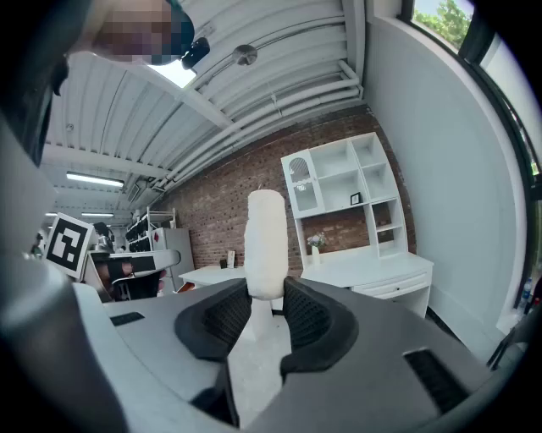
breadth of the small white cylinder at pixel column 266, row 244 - 3.6 cm
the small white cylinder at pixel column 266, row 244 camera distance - 10.1 cm
